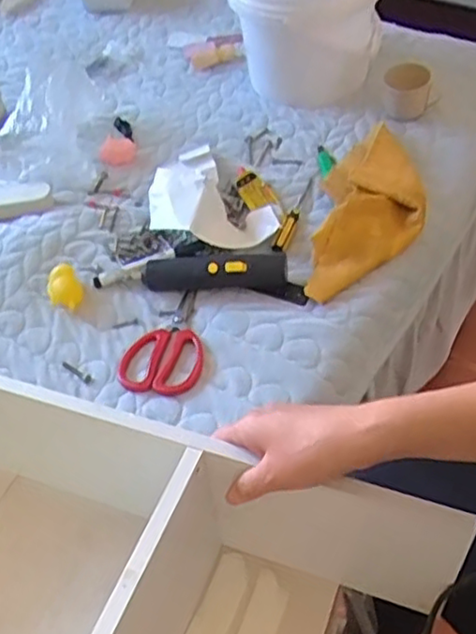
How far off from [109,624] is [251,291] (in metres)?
0.435

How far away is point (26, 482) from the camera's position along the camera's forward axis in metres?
0.615

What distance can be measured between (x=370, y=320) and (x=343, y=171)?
0.224m

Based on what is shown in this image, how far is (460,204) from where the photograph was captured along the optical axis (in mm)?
859

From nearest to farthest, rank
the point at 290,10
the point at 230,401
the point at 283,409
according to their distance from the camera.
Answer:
1. the point at 283,409
2. the point at 230,401
3. the point at 290,10

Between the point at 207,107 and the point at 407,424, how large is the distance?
737 millimetres

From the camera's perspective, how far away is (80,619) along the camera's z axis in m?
0.514

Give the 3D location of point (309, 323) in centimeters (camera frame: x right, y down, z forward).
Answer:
(7.6, 0.8, 71.2)

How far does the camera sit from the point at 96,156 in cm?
92.9

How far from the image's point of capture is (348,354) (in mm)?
697

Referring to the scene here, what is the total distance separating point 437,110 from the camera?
90.0 centimetres

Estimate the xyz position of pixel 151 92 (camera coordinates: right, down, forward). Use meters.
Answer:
(-0.127, -0.328, 1.039)

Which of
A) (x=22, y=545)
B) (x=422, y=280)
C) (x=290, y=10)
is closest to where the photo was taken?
(x=22, y=545)

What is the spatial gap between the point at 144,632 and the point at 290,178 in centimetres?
58.3

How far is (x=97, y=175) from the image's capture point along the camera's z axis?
3.021 feet

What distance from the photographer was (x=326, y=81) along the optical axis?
92.7 centimetres

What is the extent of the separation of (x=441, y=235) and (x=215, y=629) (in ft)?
1.697

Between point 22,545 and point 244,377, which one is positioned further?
point 244,377

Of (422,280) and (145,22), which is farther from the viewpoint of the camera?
(145,22)

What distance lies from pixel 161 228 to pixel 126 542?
378 mm

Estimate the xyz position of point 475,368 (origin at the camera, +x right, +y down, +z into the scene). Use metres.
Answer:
(0.424, 0.093, 1.198)

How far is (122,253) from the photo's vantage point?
2.711ft

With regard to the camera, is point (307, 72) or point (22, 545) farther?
point (307, 72)
